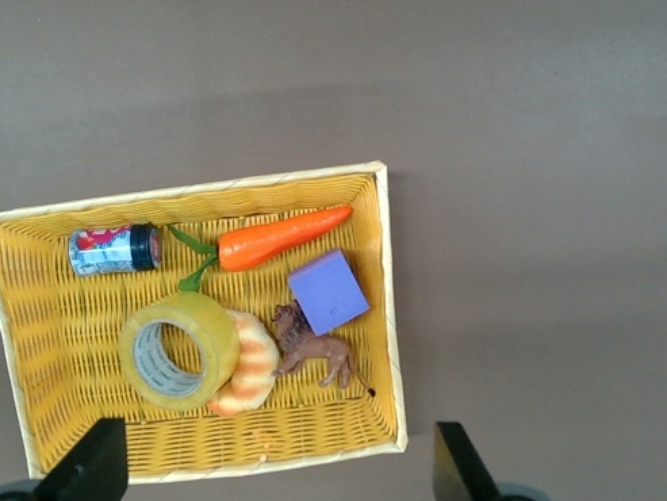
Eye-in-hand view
* **true distance pixel column 107, row 408 to the striped orange croissant-shaped toy @ column 245, row 379:** 6.8 inches
* **pixel column 64, row 206 depth estimate:** 19.1 inches
* **range to the striped orange croissant-shaped toy @ column 245, row 379:** 21.4 inches
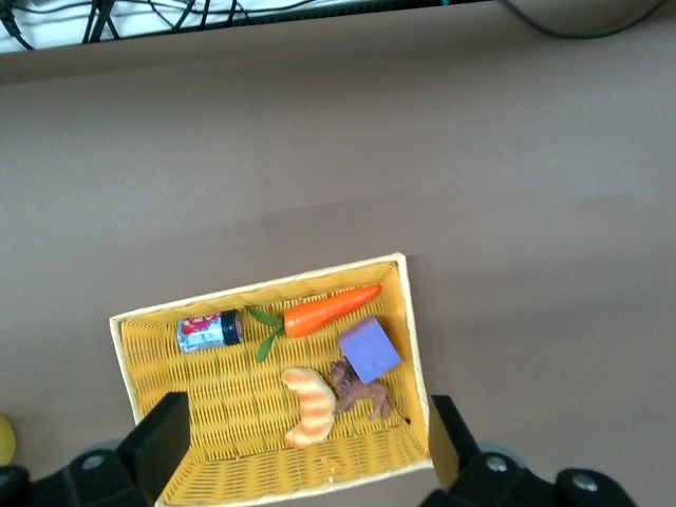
* **true distance the yellow basket @ column 264, row 286 to pixel column 408, row 256:** 8.3 inches
* **the yellow basket @ column 264, row 286 depth estimate:** 20.7 inches
* **range to pixel column 359, row 455:** 22.7 inches
